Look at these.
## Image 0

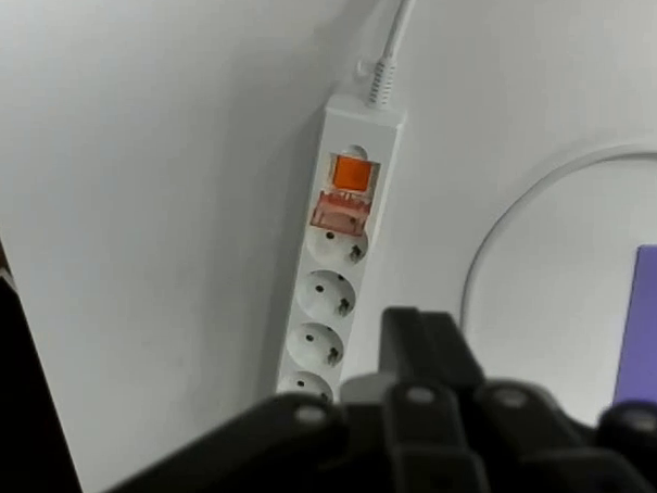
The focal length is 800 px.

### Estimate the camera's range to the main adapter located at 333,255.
About 52.1 cm

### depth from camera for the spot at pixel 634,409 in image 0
About 12.4 cm

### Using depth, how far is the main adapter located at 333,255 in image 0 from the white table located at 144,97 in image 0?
About 16.6 cm

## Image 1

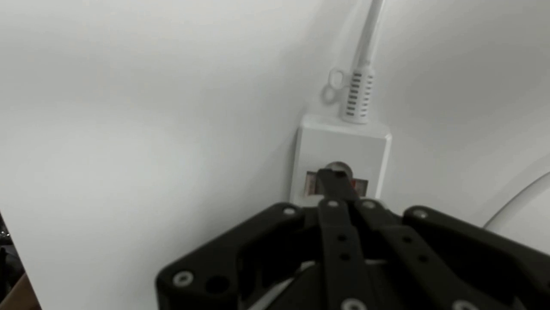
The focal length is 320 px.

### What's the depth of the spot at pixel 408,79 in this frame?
About 18.5 cm

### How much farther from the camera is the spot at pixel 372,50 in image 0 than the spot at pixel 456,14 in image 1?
32.0 cm

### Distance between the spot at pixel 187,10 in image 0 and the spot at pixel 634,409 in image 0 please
About 43.6 cm

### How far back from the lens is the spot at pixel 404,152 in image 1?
About 19.7 cm

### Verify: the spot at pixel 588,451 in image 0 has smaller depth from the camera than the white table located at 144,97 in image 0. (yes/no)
Yes

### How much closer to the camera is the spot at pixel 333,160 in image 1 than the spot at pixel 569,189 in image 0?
34.0 cm

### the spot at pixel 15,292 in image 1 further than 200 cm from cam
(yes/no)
No

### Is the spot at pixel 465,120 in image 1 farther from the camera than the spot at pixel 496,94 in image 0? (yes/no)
No

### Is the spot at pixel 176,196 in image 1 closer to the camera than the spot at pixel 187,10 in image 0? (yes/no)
Yes

